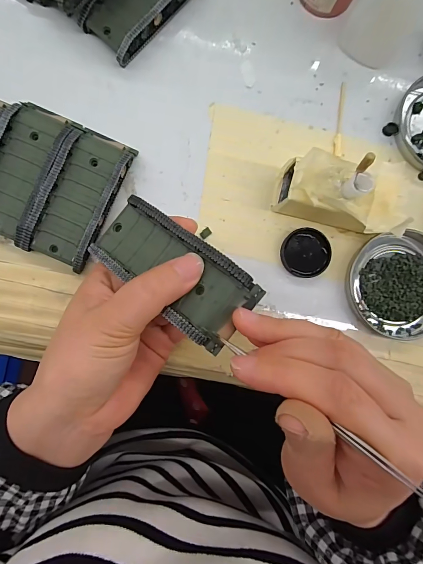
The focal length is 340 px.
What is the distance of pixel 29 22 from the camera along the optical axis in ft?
0.798

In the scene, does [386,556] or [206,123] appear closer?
[386,556]

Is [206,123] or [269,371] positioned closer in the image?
[269,371]

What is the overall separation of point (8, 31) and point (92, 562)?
0.356 meters

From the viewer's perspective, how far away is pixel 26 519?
0.663 ft

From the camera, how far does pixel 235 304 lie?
0.173m

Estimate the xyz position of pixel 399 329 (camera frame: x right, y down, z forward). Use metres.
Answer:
(0.140, 0.036, 0.264)

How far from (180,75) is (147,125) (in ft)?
0.149

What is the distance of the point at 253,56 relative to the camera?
0.861 ft

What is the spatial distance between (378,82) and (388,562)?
0.321 m

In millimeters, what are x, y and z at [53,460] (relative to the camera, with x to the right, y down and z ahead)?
(-90, 102, 183)

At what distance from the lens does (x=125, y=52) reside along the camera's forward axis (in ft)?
0.781

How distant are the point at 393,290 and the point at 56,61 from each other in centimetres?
30.3

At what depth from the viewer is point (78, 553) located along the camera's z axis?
17.4 cm

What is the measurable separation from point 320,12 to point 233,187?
0.152m

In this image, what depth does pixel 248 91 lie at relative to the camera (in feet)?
0.853

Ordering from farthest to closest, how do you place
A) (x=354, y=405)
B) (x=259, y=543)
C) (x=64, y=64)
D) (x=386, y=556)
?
(x=64, y=64)
(x=259, y=543)
(x=386, y=556)
(x=354, y=405)

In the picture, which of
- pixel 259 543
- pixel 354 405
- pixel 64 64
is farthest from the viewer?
pixel 64 64

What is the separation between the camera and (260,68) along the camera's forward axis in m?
0.262

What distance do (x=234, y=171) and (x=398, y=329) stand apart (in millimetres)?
172

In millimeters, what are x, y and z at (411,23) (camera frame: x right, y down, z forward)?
(134, -175, 242)

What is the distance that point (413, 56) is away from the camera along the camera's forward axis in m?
0.281

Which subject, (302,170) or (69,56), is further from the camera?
(69,56)
